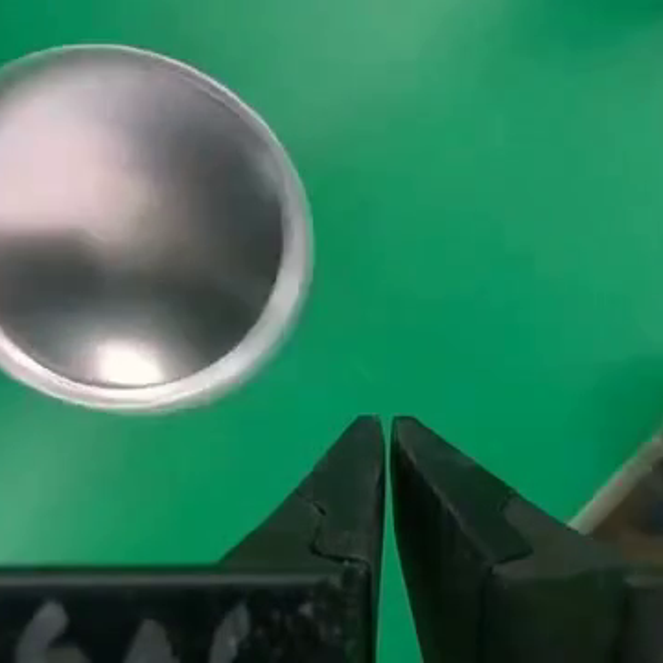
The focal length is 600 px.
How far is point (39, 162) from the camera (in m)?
0.11
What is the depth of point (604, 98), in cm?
23.0
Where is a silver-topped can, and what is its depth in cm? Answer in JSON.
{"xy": [115, 223], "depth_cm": 11.4}
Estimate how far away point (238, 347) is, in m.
0.13
